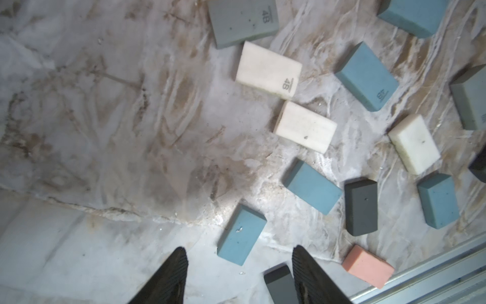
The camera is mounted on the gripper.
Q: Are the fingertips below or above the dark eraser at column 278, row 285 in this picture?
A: Above.
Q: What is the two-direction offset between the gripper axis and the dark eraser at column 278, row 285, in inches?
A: 1.4 inches right, 3.0 inches down.
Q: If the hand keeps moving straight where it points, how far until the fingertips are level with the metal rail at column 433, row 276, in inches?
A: 1.9 inches.
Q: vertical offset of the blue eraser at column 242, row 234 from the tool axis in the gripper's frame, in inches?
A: 1.1 inches down.
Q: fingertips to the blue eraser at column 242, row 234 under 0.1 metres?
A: Yes.
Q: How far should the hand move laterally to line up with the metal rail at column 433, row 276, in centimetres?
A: 20.8 centimetres right.
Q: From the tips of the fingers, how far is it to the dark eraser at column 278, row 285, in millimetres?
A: 89 millimetres.
